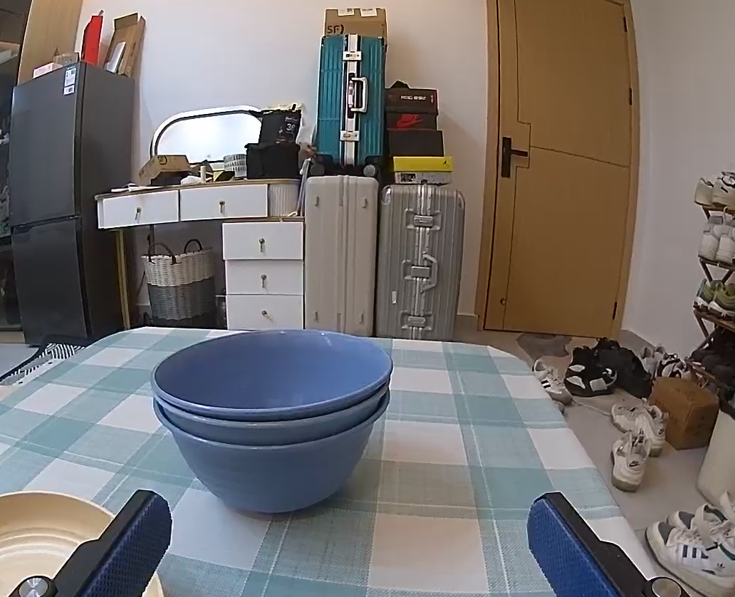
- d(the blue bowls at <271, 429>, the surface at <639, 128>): 2.80 meters.
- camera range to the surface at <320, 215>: 1.77 meters.
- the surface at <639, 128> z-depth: 2.14 meters.
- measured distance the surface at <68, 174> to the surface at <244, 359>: 1.93 meters.
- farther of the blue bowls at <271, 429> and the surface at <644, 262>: The surface at <644, 262>.
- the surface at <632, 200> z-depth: 2.23 meters.
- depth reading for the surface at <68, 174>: 1.64 meters.
